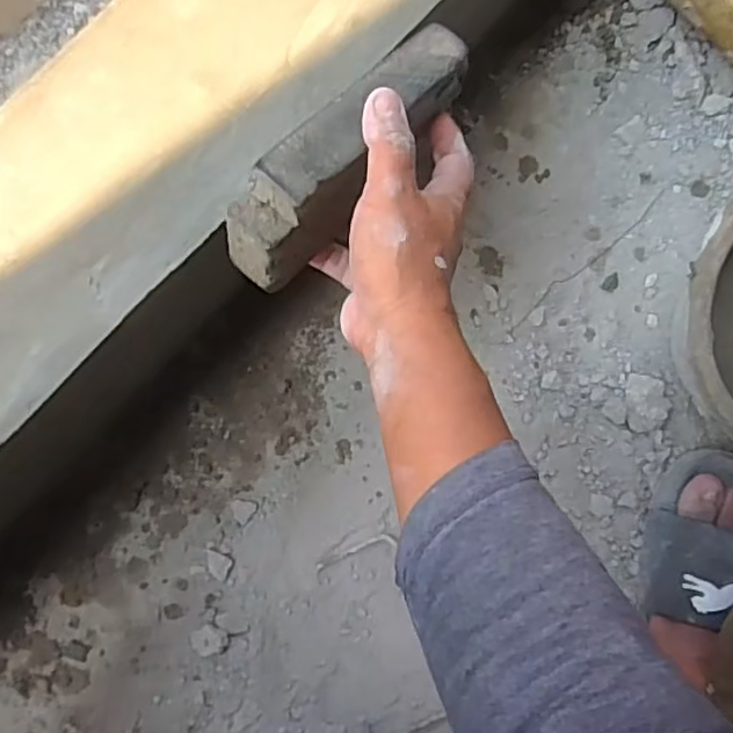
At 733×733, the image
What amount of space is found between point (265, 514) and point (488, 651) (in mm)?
336

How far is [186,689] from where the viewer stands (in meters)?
0.614

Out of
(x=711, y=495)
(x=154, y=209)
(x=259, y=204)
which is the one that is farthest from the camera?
(x=711, y=495)

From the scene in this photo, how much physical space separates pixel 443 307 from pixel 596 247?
0.336 m

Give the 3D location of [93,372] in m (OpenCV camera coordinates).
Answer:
(-0.212, 0.004, 0.567)

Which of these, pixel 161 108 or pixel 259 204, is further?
pixel 161 108

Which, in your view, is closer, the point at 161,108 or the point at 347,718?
the point at 161,108

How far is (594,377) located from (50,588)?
0.488m

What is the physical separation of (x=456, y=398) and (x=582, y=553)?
0.302 feet

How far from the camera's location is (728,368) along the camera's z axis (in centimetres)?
55.8

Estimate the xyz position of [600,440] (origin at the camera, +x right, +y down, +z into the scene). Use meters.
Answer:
(0.208, 0.065, 0.600)

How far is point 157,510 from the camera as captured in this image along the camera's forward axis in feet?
1.974

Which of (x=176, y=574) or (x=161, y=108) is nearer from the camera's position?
(x=161, y=108)

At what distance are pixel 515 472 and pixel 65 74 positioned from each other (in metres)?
0.321

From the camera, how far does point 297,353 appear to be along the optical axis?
1.950 ft

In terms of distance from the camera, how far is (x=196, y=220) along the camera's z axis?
15.22 inches

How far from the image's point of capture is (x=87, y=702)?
0.609 m

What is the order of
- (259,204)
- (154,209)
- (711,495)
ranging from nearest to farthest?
(259,204)
(154,209)
(711,495)

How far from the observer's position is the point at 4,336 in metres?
0.386

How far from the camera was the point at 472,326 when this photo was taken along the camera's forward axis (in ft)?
1.976

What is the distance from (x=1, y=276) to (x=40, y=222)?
3.5cm

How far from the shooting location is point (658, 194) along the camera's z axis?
608 millimetres

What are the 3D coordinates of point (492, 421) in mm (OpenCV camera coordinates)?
(62, 26, 333)
